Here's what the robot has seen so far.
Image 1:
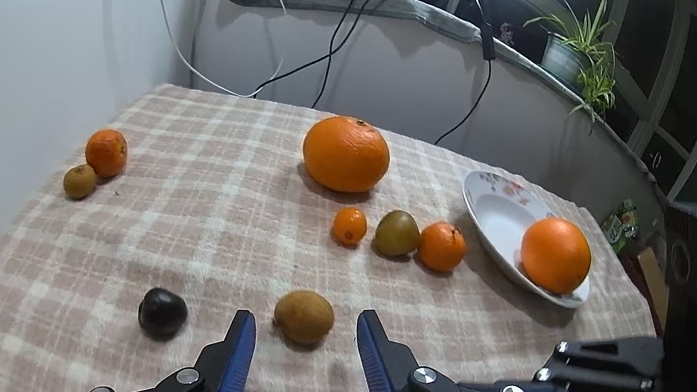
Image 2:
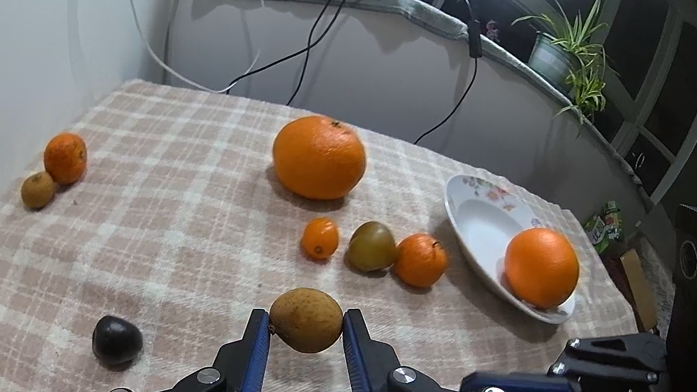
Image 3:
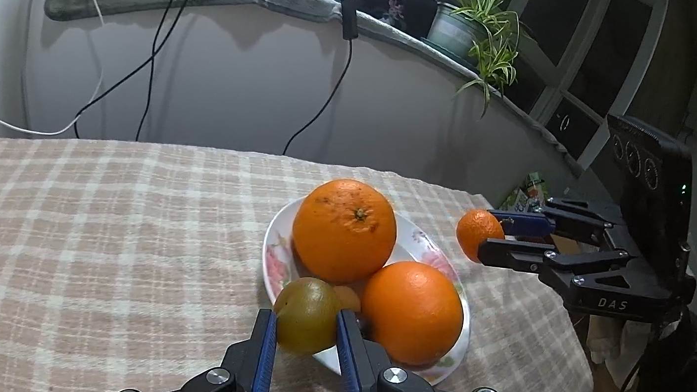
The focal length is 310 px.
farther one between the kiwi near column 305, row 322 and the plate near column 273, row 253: The plate.
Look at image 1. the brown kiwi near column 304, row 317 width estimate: 3 centimeters.
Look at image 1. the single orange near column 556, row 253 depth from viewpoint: 19 centimeters.
